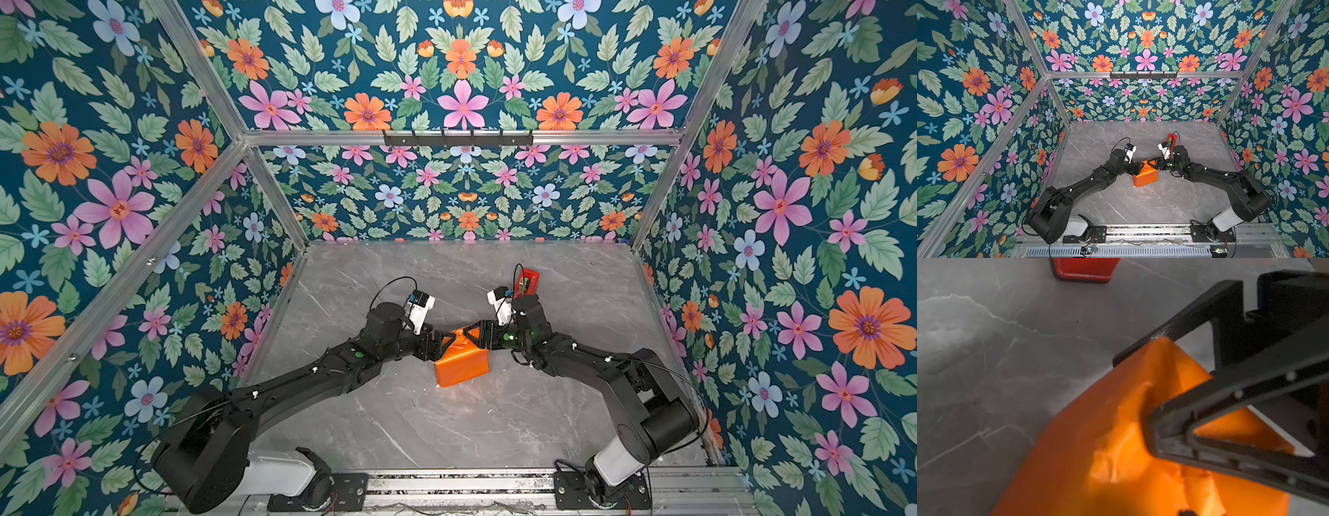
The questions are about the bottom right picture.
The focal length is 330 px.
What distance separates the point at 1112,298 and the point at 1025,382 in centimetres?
13.2

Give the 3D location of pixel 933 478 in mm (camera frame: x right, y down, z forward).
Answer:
(-120, 55, 193)

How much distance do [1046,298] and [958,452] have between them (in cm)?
14.7

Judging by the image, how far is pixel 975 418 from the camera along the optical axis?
21.8cm

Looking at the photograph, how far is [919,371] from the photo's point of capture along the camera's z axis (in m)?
0.20

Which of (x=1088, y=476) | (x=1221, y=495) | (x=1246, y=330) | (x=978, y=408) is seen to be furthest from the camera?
(x=978, y=408)

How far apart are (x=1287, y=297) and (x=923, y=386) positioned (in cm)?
21.7

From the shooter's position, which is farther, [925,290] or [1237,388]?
[925,290]

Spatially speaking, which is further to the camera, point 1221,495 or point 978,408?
point 978,408

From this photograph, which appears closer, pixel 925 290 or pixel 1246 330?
pixel 1246 330

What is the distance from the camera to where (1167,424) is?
126 millimetres

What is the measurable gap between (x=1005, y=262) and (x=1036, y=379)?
0.354 feet

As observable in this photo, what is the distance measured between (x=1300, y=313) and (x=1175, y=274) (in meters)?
0.25

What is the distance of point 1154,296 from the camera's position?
36.4 cm

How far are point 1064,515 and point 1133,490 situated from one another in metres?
0.02

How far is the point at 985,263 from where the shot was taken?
260mm

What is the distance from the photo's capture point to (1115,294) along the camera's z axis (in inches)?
13.12

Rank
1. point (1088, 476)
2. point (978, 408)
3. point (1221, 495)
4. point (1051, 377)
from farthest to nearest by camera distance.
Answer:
1. point (1051, 377)
2. point (978, 408)
3. point (1221, 495)
4. point (1088, 476)

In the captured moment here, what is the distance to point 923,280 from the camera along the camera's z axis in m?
0.22

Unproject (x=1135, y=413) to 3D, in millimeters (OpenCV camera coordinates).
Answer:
(3, 9, 128)

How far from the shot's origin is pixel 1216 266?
0.45 metres

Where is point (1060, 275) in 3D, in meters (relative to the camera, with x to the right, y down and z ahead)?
(-0.061, -0.101, 0.301)

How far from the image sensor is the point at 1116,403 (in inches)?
5.14
